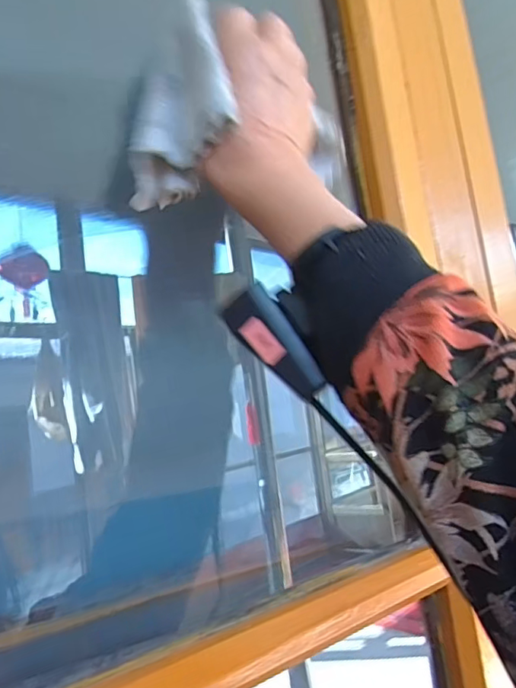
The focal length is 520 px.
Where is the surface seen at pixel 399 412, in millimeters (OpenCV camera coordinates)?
(59, 29, 216)

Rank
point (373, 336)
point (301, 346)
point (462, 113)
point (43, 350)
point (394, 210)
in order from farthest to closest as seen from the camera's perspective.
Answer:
point (43, 350), point (462, 113), point (394, 210), point (301, 346), point (373, 336)

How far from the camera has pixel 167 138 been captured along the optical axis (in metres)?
0.30

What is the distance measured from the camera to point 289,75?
312 mm

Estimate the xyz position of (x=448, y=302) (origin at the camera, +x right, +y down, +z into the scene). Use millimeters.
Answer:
(83, -18, 223)

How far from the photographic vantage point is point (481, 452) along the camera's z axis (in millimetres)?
190

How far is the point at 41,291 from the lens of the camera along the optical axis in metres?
1.88

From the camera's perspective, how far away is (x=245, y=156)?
0.942 feet

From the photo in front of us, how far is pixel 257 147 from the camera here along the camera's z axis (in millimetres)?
287

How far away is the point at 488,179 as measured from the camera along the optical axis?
1.590ft

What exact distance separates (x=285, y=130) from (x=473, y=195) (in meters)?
0.26

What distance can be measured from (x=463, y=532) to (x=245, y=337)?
0.464ft

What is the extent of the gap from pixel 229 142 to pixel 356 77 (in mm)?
235

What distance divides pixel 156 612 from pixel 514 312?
44.9 cm

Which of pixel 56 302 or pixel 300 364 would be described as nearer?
pixel 300 364

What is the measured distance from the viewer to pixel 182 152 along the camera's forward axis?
0.998ft

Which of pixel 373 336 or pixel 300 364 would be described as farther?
pixel 300 364

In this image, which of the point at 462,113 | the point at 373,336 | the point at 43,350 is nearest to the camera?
the point at 373,336

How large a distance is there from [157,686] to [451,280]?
0.26 m

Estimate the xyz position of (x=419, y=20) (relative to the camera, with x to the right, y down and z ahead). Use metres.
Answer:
(0.156, -0.312, 0.497)

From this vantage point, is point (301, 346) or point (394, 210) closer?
point (301, 346)

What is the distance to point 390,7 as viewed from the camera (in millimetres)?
482

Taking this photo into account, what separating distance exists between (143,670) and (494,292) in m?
0.40
